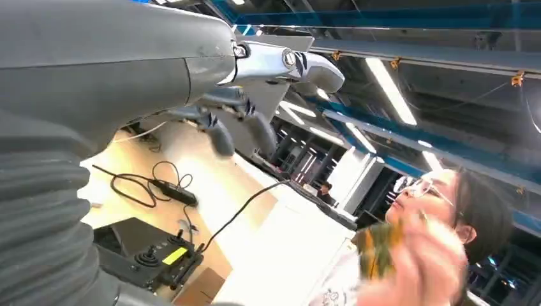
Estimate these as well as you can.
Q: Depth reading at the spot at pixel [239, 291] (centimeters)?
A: 42.9
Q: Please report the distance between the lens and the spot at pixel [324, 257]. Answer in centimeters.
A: 51.3
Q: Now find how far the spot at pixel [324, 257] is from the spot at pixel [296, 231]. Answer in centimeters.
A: 10.3
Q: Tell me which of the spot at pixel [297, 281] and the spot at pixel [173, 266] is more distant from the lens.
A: spot at pixel [297, 281]
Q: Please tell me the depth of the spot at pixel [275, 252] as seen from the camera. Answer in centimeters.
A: 44.5
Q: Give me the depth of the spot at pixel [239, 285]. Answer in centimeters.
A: 42.5
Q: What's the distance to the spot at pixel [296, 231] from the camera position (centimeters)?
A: 45.5
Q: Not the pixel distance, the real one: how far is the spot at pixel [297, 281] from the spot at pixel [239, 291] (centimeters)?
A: 11.8
